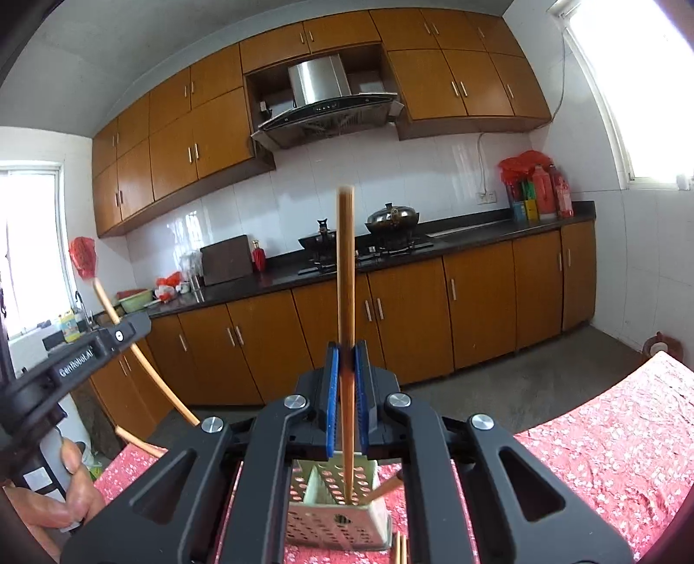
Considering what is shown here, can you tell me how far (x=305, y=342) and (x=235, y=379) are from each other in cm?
52.9

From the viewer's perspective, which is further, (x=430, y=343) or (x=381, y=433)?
(x=430, y=343)

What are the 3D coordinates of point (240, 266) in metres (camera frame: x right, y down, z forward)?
(-0.749, -0.114, 1.785)

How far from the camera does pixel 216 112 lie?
1.282m

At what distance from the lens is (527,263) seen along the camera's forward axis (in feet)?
3.971

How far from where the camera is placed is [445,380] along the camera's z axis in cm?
139.7

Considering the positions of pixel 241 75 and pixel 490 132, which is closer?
pixel 241 75

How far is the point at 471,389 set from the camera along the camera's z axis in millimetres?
1240

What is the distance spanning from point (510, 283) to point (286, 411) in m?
1.469

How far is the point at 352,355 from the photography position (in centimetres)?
11.6

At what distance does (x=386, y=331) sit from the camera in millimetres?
1323

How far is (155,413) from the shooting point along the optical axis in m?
1.287

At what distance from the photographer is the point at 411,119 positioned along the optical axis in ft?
4.194

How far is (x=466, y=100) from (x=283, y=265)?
160.7 cm

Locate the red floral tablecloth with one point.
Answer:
(607, 434)

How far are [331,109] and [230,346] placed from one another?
1.404 meters

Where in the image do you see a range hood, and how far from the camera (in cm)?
(330, 109), 121.3 cm

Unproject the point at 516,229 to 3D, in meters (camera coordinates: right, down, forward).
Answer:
(0.952, -0.296, 1.260)

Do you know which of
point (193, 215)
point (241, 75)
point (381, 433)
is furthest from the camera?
point (193, 215)
